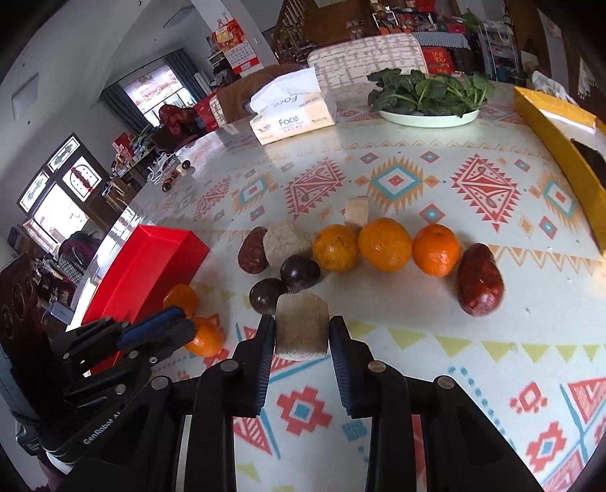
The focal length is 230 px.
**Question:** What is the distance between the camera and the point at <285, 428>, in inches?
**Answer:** 5 in

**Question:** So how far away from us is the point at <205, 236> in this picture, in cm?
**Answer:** 28 cm

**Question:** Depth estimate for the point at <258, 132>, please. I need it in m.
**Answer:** 0.36 m

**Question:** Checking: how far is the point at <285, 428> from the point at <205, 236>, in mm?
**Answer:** 243 mm

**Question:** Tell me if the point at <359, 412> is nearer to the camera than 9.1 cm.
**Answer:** yes

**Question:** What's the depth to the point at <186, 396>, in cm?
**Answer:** 6 cm

